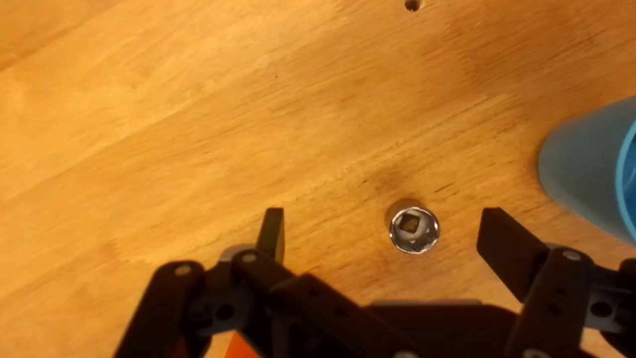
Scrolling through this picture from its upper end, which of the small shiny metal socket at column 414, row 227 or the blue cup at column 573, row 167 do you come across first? the blue cup
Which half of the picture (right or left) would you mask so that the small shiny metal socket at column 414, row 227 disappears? right
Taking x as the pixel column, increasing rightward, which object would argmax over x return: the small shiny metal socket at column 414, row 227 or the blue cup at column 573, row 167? the blue cup
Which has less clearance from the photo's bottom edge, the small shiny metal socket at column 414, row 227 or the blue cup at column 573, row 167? the small shiny metal socket
